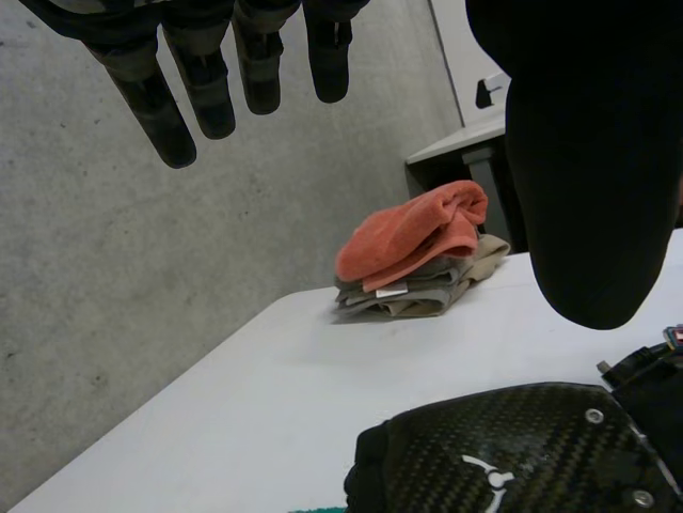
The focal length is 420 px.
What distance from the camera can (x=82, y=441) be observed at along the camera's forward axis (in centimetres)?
59.2

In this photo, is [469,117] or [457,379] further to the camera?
[469,117]

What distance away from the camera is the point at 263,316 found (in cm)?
89.0

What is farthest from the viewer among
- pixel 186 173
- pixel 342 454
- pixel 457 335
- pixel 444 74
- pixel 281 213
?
pixel 444 74

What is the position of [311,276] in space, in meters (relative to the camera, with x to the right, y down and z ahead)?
(-0.082, 0.042, 1.099)

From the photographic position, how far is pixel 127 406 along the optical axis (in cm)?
65.2

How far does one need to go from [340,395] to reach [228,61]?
827mm

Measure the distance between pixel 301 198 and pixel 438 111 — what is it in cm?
146.1

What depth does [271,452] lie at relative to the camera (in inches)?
16.88

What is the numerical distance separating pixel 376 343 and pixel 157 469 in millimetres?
304

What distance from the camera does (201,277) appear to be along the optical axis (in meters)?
0.810

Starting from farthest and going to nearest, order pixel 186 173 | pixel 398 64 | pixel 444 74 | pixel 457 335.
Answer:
pixel 444 74, pixel 398 64, pixel 186 173, pixel 457 335

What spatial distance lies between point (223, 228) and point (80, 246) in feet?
0.951

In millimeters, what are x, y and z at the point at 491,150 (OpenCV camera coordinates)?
(573, -423, 1607)

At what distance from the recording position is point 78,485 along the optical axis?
508 millimetres

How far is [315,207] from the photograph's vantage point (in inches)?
45.79

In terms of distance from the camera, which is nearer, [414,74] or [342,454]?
[342,454]

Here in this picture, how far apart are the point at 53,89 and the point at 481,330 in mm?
715

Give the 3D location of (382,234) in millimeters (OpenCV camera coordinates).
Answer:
(58, -37, 615)

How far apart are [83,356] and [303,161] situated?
0.733 metres

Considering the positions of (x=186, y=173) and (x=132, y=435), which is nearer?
(x=132, y=435)

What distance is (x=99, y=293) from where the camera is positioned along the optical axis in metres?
0.644

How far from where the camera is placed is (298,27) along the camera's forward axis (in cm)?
123.7
